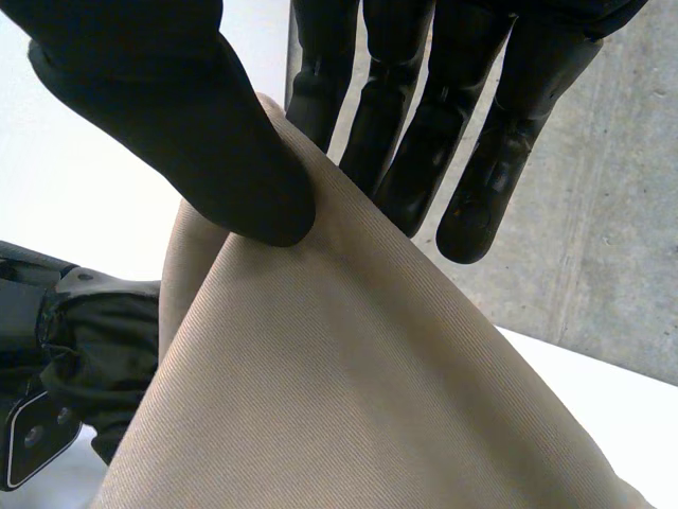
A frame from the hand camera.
If I'm looking through this camera, how far away is the point at (602, 402)? 0.430 m
So how far away from us is the point at (652, 93) in this picture? 0.457 m
Give me the depth of the point at (645, 106). 0.462 m
